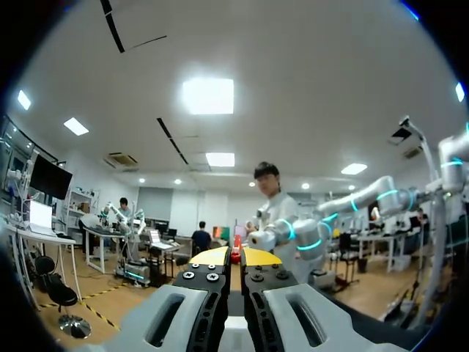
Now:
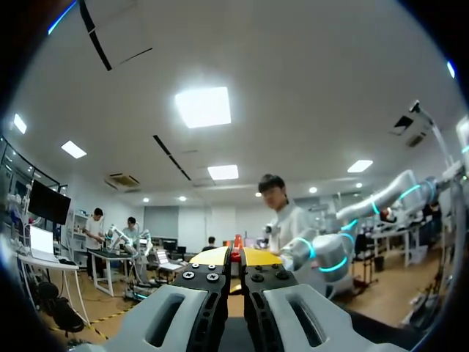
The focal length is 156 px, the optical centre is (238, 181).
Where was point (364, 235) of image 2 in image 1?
[350, 235]
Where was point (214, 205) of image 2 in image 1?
[208, 191]
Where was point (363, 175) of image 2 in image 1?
[356, 178]
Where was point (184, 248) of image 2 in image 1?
[175, 230]
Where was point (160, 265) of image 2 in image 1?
[152, 244]
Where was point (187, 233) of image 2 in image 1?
[179, 216]
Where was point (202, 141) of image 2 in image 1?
[203, 127]
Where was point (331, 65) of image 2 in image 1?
[335, 71]
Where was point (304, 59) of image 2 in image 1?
[310, 62]
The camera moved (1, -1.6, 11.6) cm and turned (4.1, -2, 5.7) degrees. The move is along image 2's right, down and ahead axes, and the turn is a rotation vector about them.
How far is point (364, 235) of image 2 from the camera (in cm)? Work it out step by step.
Same point in image 1: (350, 235)
Lens distortion: too large to triangulate
Depth ≈ 177.1 cm
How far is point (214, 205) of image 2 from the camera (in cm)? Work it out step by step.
Same point in image 1: (208, 191)
Lens distortion: small
With the camera's turn undone = (208, 191) rotated by (-4.1, 2, -5.7) degrees = (215, 205)
Disparity in x = 215 - 214 = 1 px, too small to triangulate
Depth ≈ 525.5 cm
